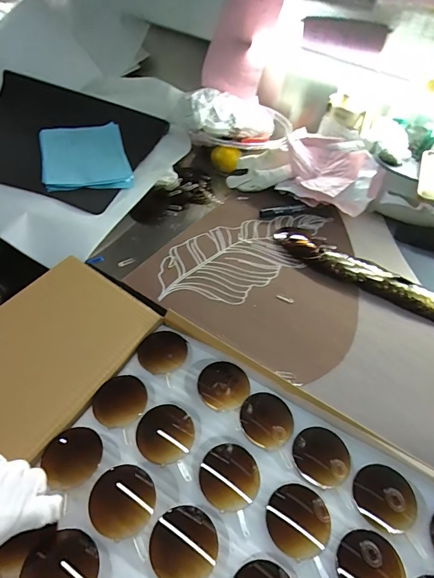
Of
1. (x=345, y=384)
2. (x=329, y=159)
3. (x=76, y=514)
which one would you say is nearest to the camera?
(x=76, y=514)

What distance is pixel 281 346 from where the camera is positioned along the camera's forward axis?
503 mm

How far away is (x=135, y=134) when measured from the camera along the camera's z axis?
0.807 m

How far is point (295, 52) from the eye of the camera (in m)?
0.829

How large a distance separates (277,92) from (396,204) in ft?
1.397

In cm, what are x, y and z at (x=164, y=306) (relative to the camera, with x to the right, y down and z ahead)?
(-7.5, 2.5, 53.4)

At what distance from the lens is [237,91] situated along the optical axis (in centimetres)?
86.6

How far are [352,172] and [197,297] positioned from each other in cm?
40.5

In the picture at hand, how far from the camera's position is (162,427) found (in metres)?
0.510

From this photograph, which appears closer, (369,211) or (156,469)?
(156,469)

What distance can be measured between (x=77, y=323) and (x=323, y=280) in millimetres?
374

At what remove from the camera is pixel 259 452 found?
0.413 metres

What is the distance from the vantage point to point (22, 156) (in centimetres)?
84.3

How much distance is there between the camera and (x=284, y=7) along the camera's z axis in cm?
79.2

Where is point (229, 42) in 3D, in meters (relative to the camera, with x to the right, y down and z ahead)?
(0.029, -0.555, 0.833)

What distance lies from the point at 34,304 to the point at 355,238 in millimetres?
555

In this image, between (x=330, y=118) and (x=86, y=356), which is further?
(x=330, y=118)

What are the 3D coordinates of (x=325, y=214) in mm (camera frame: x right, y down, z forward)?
(210, -144, 717)

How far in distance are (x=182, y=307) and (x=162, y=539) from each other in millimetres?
285

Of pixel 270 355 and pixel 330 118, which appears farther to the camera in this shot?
pixel 330 118

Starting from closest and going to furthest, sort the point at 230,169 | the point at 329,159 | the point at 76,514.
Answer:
the point at 76,514 < the point at 329,159 < the point at 230,169

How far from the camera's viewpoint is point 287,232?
2.281ft

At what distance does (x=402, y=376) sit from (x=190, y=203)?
0.459 m
